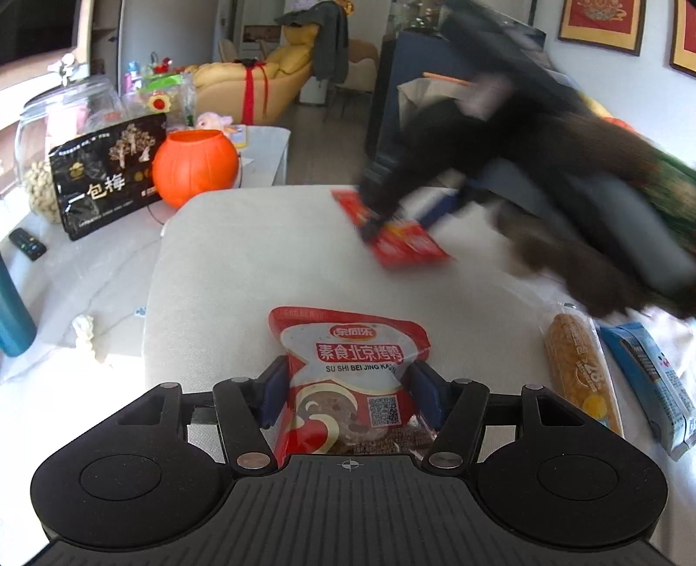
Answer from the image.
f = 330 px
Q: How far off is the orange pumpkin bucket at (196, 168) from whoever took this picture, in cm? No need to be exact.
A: 43 cm
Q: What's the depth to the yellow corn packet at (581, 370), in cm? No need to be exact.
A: 16 cm
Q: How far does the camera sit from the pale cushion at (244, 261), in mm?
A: 229 mm
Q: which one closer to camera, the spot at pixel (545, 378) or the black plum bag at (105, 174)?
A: the spot at pixel (545, 378)
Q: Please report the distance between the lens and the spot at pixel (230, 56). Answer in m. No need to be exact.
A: 3.01 m
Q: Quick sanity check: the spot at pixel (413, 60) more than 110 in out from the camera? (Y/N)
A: N
